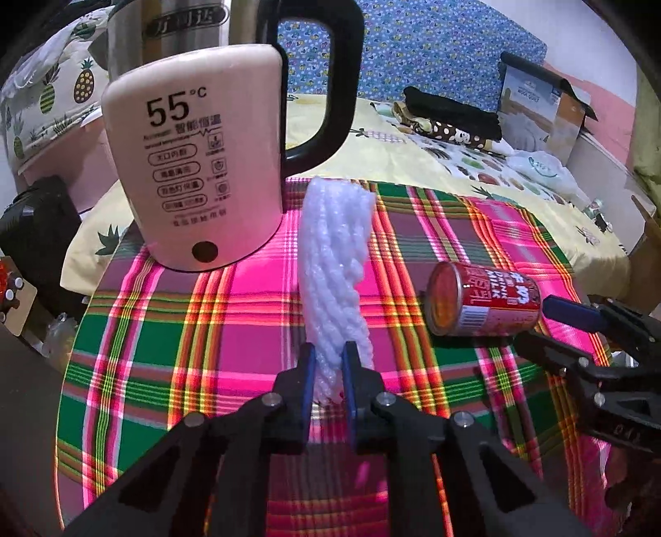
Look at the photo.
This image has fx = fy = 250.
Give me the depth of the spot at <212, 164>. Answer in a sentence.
The distance between the camera and the spot at <212, 164> comes out to 12.5 centimeters.
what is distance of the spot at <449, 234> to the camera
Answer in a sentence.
Along the camera's viewing axis, the spot at <449, 234> is 23.9 centimeters out.
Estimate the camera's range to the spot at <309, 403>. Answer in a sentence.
From the lens, the spot at <309, 403> is about 8.2 centimeters away.
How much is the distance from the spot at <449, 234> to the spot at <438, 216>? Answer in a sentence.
The distance from the spot at <449, 234> to the spot at <438, 216> is 2.8 centimeters.
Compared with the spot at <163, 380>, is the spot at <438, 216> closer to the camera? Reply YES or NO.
NO.
